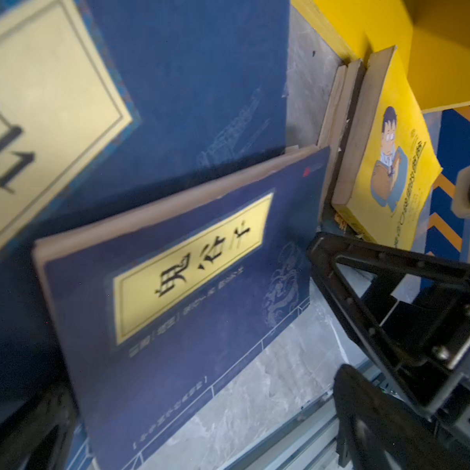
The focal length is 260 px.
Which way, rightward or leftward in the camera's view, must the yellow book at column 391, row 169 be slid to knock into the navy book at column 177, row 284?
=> leftward
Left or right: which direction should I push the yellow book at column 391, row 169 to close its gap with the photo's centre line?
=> left
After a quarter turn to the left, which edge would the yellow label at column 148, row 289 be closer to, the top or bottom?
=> bottom
